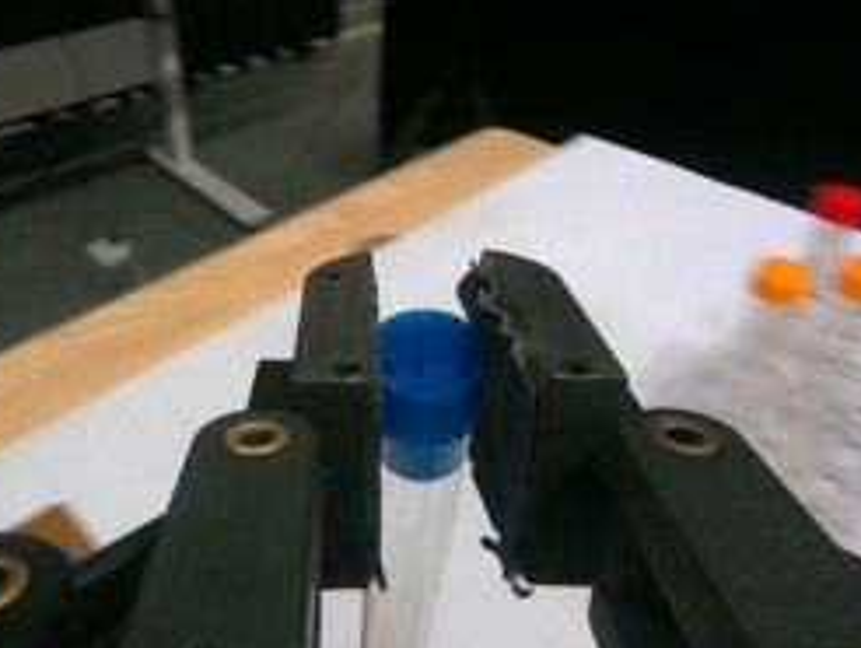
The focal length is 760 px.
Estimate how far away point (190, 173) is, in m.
1.88
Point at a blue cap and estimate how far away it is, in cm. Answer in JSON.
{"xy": [428, 348], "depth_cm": 8.9}
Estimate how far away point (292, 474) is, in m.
0.06
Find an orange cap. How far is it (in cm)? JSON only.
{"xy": [782, 278], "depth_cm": 30.1}
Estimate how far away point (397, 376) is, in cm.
8.5
